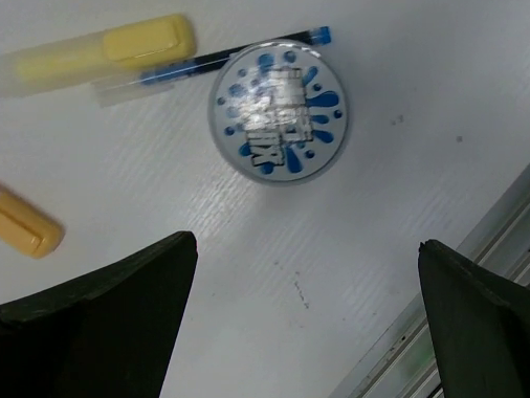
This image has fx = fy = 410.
> The yellow marker near <26, 229>, left or right of the fingertips, and how much (centimetres)? Roughly is fine. Use a full sentence.
The left/right gap between the gripper fingers and the yellow marker near <26, 229> measures 17 cm left.
> How far does the camera sit from the yellow marker near <26, 229> (centimetres)? Roughly is fine. Use a full sentence.
Relative to the camera, the yellow marker near <26, 229> sits at a depth of 25 cm.
